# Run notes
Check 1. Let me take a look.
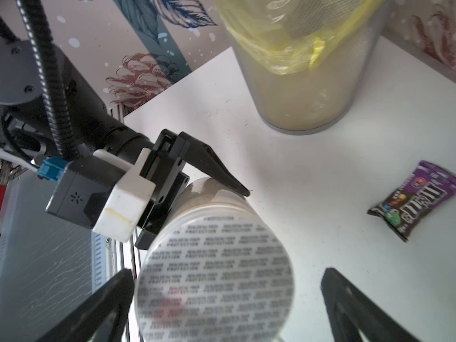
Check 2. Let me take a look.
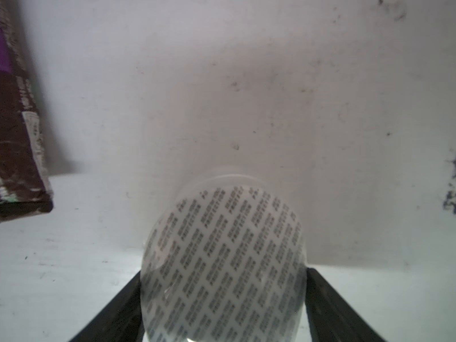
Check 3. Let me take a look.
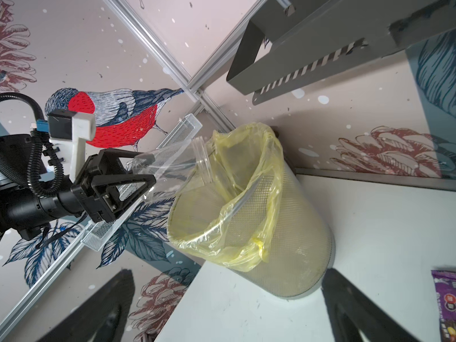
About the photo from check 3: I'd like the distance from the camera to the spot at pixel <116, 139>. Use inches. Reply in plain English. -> Seen from the camera, the spot at pixel <116, 139> lies at a depth of 24.1 inches.
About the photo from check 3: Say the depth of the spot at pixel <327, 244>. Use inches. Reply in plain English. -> Seen from the camera, the spot at pixel <327, 244> lies at a depth of 15.5 inches.
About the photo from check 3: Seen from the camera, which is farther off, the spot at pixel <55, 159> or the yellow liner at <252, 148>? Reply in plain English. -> Between the spot at pixel <55, 159> and the yellow liner at <252, 148>, the one lying at greater depth is the yellow liner at <252, 148>.
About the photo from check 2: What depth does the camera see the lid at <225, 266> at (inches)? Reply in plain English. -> Measured from the camera, the lid at <225, 266> is 2.9 inches away.
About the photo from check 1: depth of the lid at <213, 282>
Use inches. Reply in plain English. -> In camera coordinates, the lid at <213, 282> has a depth of 3.9 inches.
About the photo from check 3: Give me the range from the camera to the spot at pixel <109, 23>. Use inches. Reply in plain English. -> The camera is separated from the spot at pixel <109, 23> by 22.8 inches.
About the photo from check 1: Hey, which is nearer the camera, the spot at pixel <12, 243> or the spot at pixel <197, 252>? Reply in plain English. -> In the comparison between the spot at pixel <12, 243> and the spot at pixel <197, 252>, the closer to the camera is the spot at pixel <197, 252>.
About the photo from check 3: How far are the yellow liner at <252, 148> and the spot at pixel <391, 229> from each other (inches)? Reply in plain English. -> Between the yellow liner at <252, 148> and the spot at pixel <391, 229>, the distance is 12.0 inches.
